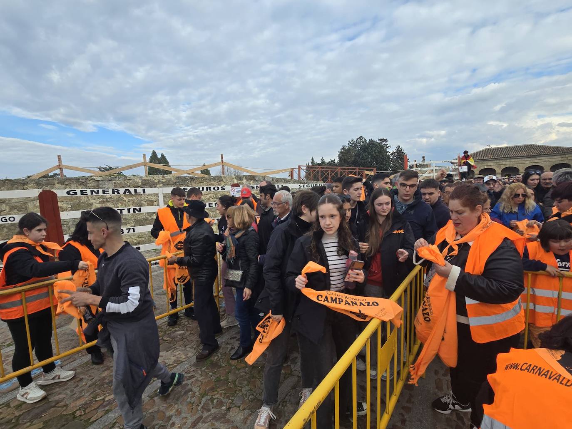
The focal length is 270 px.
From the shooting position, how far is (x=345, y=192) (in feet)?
13.1

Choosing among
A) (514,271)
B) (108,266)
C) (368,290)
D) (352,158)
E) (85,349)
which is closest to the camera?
(514,271)

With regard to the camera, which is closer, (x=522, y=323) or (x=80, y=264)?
(x=522, y=323)

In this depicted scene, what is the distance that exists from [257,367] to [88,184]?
31.1 ft

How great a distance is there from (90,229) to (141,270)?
1.75ft

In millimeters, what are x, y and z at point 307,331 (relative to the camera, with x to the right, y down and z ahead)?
(184, 983, 2248)

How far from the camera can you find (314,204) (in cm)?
264

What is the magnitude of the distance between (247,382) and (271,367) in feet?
2.76

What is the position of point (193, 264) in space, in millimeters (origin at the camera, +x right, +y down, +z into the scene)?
(-1210, 661, 3498)

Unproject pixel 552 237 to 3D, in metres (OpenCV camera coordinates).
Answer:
(2.63, 0.23, 2.62)

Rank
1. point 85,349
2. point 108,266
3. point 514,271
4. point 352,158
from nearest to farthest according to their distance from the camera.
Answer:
point 514,271 → point 108,266 → point 85,349 → point 352,158

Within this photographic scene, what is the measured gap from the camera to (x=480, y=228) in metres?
2.03

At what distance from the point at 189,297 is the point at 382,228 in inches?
145

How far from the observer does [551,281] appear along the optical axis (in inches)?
107

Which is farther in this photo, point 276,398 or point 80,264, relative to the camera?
point 80,264

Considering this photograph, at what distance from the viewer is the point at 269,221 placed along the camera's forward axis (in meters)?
3.88

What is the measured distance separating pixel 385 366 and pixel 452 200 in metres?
1.44

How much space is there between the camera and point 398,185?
356 centimetres

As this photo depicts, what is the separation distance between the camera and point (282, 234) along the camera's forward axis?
2564 millimetres

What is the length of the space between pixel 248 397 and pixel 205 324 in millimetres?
1108

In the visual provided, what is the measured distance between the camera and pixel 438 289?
219 centimetres

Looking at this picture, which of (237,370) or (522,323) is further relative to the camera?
(237,370)

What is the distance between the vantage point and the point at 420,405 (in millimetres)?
2555
